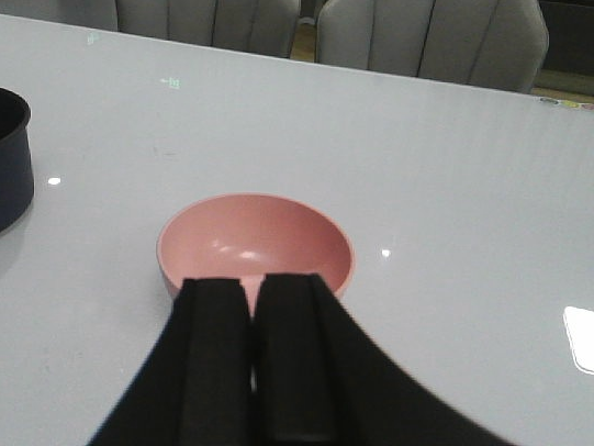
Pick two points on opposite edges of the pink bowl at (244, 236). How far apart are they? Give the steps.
Physical size ≈ 13.5 cm
Opposite edges: (157, 252), (352, 252)
Size in the image = 352 - 157 = 195 px
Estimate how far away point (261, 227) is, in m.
0.421
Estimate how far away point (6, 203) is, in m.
0.451
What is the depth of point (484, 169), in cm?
61.2
